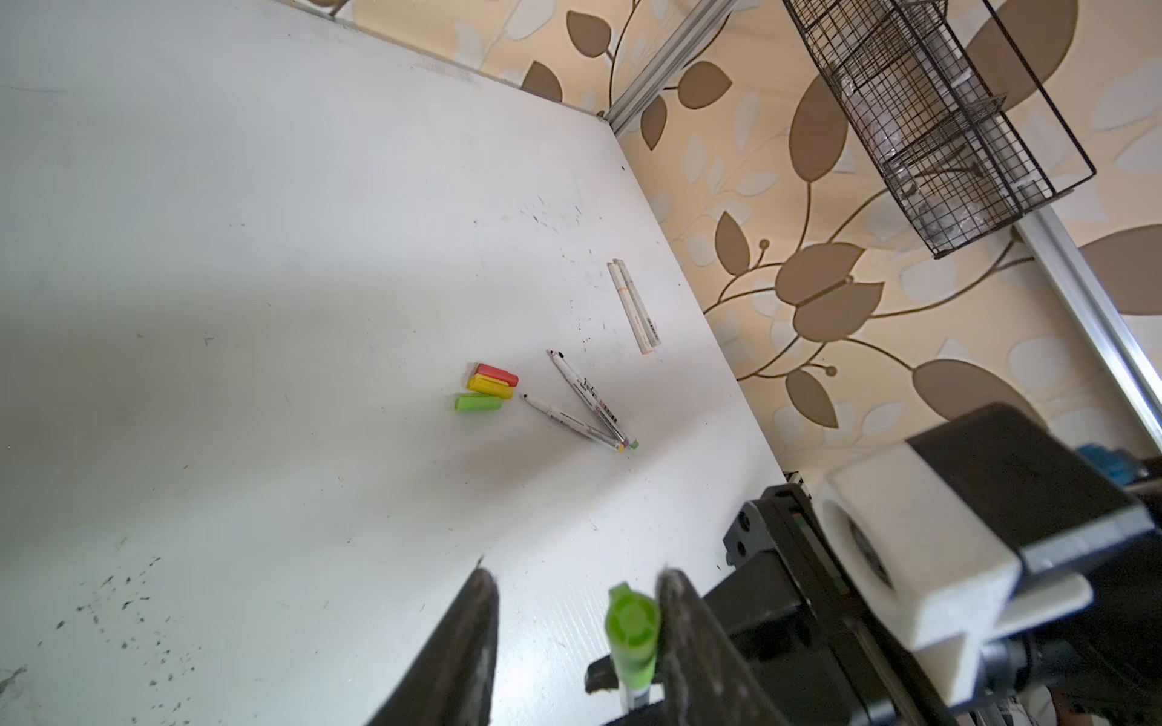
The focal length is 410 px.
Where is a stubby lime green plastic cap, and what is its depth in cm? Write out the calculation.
Location: (635, 618)
Opposite edges: (606, 633), (657, 639)
Apparent size = sqrt((657 - 606)^2 + (639 - 633)^2) = 51 px
True size ≈ 1.1 cm
Distance = focal length * true size / apparent size = 410 * 1.1 / 51 = 8.8 cm
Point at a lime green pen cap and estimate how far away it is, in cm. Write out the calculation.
Location: (469, 402)
Opposite edges: (455, 403), (501, 401)
Apparent size = sqrt((501 - 455)^2 + (403 - 401)^2) = 46 px
True size ≈ 4.1 cm
Distance = focal length * true size / apparent size = 410 * 4.1 / 46 = 36.5 cm
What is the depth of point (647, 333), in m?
0.575
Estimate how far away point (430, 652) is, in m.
0.068
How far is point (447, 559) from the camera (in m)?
0.293
